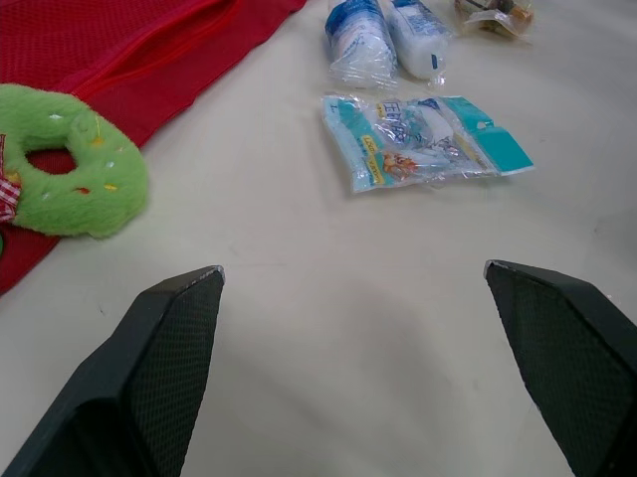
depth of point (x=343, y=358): 12.6cm.
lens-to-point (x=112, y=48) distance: 19.2cm.
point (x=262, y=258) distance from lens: 14.5cm.
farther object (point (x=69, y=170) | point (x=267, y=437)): Point (x=69, y=170).
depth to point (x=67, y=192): 13.3cm.
